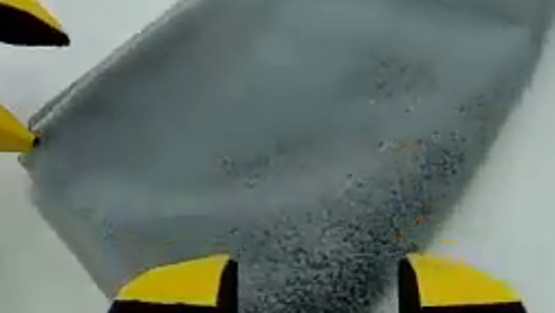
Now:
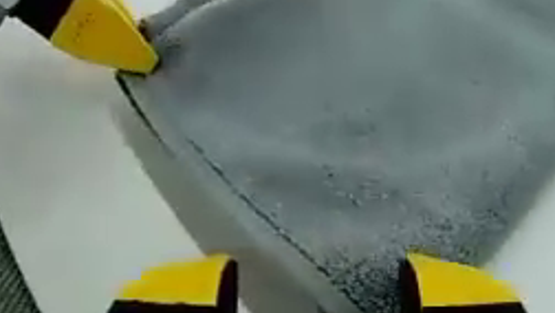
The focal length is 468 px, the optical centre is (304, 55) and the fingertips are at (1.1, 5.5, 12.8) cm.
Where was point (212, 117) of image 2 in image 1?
[101, 185]
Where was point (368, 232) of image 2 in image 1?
[274, 265]
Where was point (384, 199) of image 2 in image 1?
[288, 230]
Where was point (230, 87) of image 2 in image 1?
[117, 150]
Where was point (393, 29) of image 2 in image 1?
[278, 55]
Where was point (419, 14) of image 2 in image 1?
[309, 30]
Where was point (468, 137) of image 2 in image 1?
[376, 145]
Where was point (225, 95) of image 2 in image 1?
[112, 160]
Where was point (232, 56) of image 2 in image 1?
[121, 117]
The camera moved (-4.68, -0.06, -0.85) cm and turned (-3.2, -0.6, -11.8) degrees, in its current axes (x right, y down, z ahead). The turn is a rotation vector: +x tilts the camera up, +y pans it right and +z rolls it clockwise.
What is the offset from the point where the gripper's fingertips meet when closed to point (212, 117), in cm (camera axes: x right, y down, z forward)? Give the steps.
Same point in image 1: (101, 185)
Lens distortion: too large to triangulate
Depth by eye ≈ 17.7 cm
Right of the camera = (x - centre x) × depth / focal length = (212 - 304) × 17.7 / 468 = -3.5 cm
Down from the camera = (y - centre y) × depth / focal length = (117 - 55) × 17.7 / 468 = 2.3 cm
Offset = (right, down, depth) - fingertips = (-3.5, 2.3, 17.7) - (1.1, 5.5, 12.8) = (-4.6, -3.2, 4.9) cm
Between the fingers? no
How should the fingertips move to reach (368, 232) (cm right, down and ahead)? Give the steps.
Same point in image 1: (274, 265)
Lens distortion: too large to triangulate
Depth by eye ≈ 13.7 cm
Right of the camera ≈ 2.0 cm
Down from the camera ≈ 5.5 cm
Offset = (right, down, depth) - fingertips = (2.0, 5.5, 13.7) - (1.1, 5.5, 12.8) = (0.9, 0.0, 0.9) cm
Between the fingers? maybe
